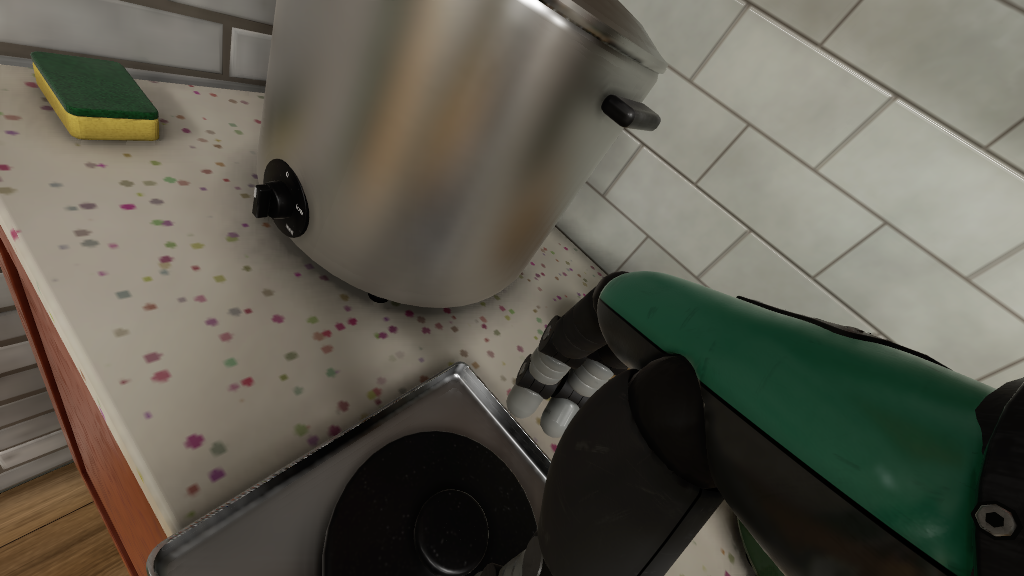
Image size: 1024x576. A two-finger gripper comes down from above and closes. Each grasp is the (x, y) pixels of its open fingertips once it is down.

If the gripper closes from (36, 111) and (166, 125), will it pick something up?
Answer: Yes

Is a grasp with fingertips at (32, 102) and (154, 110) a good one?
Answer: Yes

